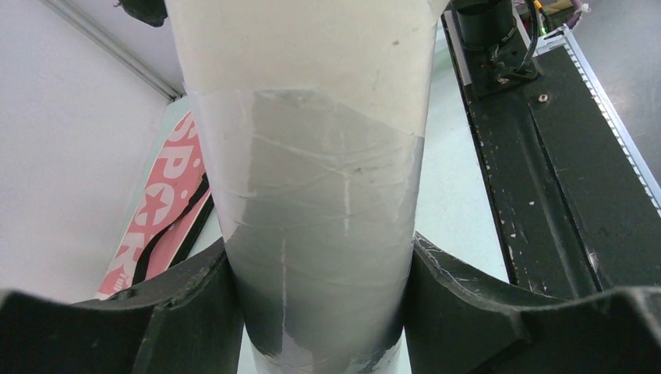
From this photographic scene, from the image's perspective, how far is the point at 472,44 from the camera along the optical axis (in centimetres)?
44.2

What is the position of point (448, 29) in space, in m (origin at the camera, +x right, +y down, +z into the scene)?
(0.176, -0.240, 0.506)

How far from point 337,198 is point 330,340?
4.8 cm

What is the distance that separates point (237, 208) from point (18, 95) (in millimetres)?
806

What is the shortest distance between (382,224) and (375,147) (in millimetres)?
21

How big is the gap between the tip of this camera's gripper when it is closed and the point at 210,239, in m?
0.453

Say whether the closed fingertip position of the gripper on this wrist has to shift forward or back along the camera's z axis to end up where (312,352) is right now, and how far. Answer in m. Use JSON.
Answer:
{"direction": "back", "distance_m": 0.049}

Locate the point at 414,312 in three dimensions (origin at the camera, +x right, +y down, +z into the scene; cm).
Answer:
(2.7, 4.2, 11.2)

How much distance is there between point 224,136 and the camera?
0.237 feet

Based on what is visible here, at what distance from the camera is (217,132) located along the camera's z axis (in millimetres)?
73

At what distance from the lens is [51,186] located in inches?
24.94

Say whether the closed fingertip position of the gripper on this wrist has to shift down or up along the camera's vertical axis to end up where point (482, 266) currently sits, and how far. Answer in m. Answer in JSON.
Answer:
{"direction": "down", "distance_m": 0.061}

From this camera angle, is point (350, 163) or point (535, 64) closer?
point (350, 163)

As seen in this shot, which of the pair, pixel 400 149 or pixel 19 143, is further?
pixel 19 143

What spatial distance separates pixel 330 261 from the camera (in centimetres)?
8.3

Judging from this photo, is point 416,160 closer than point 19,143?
Yes

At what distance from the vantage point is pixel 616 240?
11.28 inches

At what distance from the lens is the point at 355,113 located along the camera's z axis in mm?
67

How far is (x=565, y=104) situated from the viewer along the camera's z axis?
36.2cm

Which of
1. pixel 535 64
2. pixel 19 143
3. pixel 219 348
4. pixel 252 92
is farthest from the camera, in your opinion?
pixel 19 143

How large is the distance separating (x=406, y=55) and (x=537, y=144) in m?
0.360

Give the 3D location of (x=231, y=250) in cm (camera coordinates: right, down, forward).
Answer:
(-2.8, 1.7, 9.3)

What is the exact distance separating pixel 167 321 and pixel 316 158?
0.044 m

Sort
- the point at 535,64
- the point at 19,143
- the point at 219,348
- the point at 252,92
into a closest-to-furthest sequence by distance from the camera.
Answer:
1. the point at 252,92
2. the point at 219,348
3. the point at 535,64
4. the point at 19,143

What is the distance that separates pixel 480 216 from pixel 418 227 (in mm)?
68

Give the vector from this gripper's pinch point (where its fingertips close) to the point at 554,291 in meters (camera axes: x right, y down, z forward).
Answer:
(0.198, 0.073, 0.143)

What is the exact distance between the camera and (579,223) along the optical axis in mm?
305
